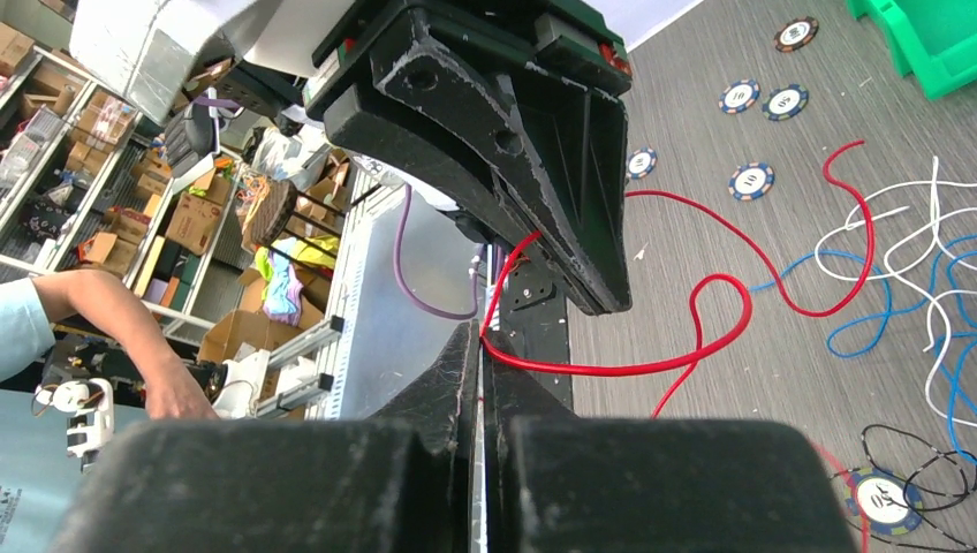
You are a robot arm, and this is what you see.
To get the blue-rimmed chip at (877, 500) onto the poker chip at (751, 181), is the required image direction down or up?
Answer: up
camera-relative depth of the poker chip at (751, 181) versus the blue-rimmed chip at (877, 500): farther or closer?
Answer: farther
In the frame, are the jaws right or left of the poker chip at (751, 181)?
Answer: left
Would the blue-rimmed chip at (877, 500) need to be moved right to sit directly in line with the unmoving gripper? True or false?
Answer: false
